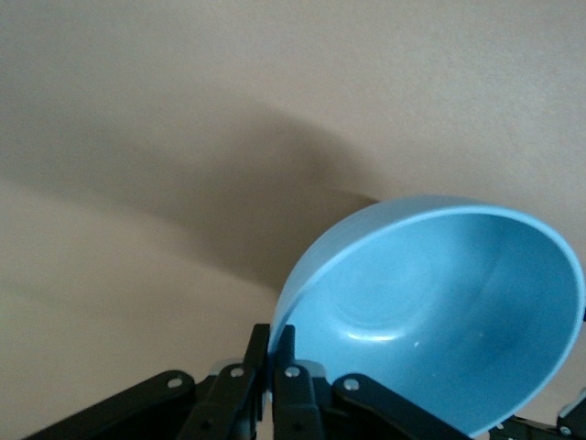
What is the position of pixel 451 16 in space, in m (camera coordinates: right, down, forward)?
(0.095, -0.126, 0.215)

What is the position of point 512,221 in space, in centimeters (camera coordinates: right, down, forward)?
(9.0, -0.1, 14.7)

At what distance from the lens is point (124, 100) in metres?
0.239

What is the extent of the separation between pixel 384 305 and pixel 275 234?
4.49 inches

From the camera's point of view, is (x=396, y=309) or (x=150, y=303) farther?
(x=150, y=303)

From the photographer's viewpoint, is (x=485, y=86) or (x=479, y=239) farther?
(x=485, y=86)

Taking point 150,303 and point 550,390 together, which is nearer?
point 150,303

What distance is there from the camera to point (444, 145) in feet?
0.815

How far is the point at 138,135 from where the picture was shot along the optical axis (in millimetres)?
249

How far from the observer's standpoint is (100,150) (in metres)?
0.254

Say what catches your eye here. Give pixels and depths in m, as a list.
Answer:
- blue bowl [439,303]: 0.190 m

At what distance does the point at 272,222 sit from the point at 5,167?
0.202 m

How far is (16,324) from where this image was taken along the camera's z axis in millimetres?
326

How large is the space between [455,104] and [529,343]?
15.4 cm

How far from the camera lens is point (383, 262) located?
185 millimetres

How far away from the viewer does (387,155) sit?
0.252 meters

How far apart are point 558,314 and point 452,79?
0.512 ft

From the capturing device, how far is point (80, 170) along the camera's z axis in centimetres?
26.1
